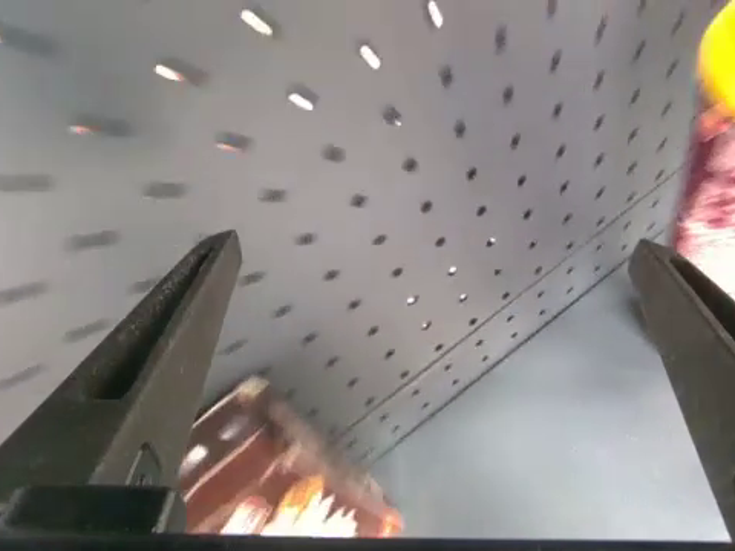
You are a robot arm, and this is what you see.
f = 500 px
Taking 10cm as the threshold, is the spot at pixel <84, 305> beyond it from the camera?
Yes
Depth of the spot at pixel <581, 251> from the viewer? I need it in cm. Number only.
30.2
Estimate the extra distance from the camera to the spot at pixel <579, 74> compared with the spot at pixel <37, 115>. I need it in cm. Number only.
8.8
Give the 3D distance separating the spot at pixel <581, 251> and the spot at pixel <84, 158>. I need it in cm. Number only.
26.7
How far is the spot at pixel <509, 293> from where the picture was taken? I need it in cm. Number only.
29.0
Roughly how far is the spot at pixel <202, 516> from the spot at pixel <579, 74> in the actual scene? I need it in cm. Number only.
23.1
